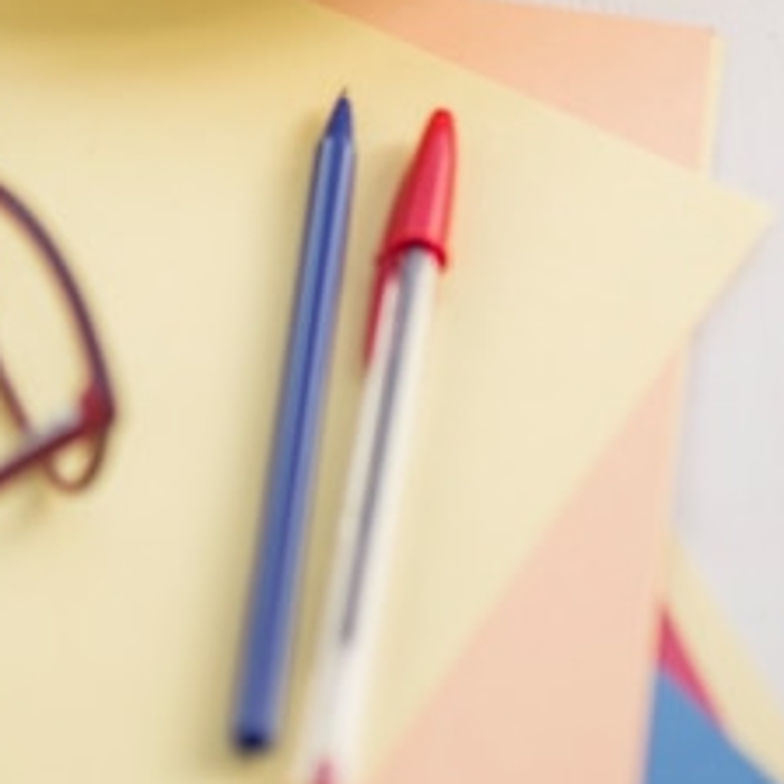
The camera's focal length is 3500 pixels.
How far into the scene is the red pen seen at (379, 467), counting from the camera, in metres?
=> 0.591 m
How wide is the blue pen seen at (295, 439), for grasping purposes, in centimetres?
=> 0.7 cm
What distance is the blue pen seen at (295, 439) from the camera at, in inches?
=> 23.5 in
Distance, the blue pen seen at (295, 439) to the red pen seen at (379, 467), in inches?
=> 0.6 in
